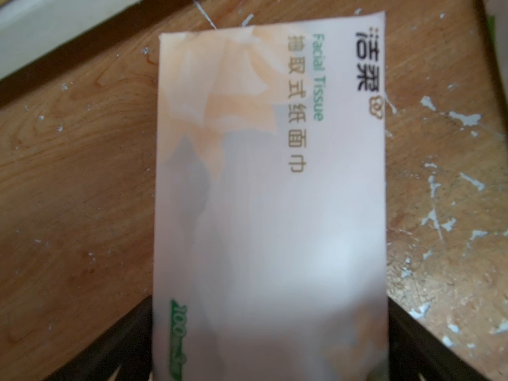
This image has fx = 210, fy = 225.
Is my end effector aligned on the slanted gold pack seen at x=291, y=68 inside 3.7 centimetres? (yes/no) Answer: no
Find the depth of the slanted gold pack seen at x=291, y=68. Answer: ~7.2 centimetres
